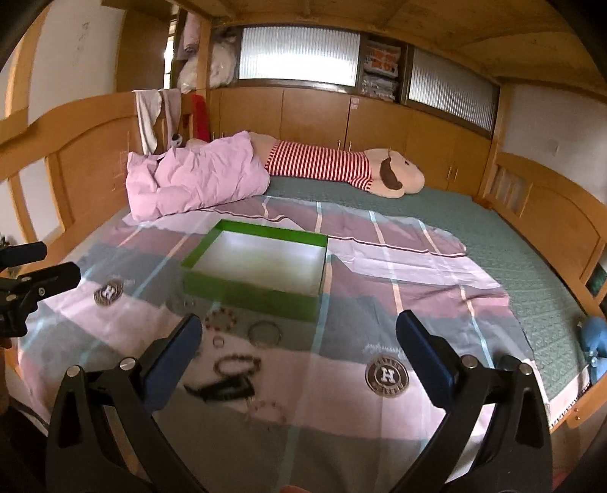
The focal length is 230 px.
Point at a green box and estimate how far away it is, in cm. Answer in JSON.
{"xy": [266, 269], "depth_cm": 53.4}
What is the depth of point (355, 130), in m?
1.197
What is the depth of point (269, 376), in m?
0.319
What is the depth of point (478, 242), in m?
0.757
